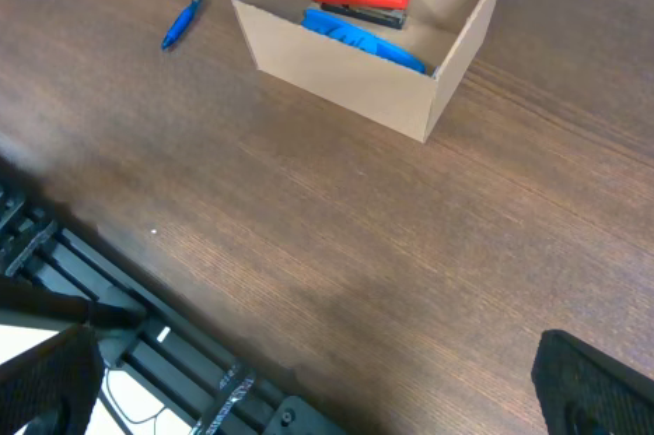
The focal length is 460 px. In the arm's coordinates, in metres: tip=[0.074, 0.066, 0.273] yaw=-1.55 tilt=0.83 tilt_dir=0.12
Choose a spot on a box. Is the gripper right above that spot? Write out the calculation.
Box: at (399, 97)
Going straight down, the gripper lands at: (359, 366)
Error right in the image ≈ 0.041 m
Error up in the image ≈ 0.210 m
Image right, in the arm's axes = (cos(yaw), sin(yaw)) = (cos(-1.55), sin(-1.55)) = (0.021, -1.000)
Image up, in the arm's axes = (-sin(yaw), cos(yaw)) = (1.000, 0.021)
Move = error right * image right + error up * image up = 0.041 * (0.021, -1.000) + 0.210 * (1.000, 0.021) = (0.211, -0.037) m
Target = tip + move = (0.074, 0.066) + (0.211, -0.037) = (0.285, 0.029) m
Distance to move = sqrt(0.211^2 + (-0.037)^2) = 0.214 m
Lined up (within 0.02 m)? 0.214 >= 0.02, so no
